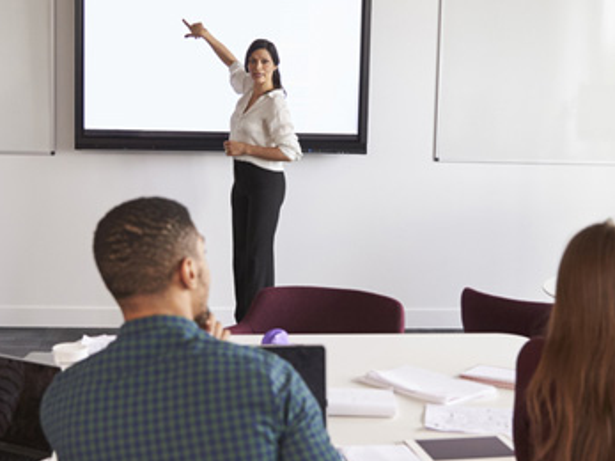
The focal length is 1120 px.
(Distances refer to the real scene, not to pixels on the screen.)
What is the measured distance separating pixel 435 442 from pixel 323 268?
453cm

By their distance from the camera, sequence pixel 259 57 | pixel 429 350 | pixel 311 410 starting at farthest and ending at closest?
pixel 259 57, pixel 429 350, pixel 311 410

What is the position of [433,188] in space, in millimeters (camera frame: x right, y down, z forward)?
(774, -255, 6919)

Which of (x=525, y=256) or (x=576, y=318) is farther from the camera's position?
(x=525, y=256)

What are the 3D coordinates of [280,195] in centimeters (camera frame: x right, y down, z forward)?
(-14, -18, 604)

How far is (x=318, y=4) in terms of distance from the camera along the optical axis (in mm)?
6632

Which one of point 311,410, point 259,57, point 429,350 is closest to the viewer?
point 311,410

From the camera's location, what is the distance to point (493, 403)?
2.74 m

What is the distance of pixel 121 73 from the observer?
6.60 m

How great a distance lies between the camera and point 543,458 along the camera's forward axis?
198cm

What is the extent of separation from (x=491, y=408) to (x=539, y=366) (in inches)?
27.6

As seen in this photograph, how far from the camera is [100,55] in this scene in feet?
21.6

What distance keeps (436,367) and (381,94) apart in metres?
3.92

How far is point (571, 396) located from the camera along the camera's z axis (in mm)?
1921

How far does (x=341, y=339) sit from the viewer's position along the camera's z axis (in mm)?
3403

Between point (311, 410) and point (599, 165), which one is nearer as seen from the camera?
point (311, 410)

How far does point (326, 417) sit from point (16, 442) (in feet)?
2.24

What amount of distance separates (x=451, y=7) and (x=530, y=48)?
551mm

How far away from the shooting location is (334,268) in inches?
272

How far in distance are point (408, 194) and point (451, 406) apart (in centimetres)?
429

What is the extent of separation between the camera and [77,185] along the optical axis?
672cm

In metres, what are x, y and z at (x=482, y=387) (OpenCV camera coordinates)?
(0.44, 0.40, 2.83)

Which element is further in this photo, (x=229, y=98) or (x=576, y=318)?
(x=229, y=98)
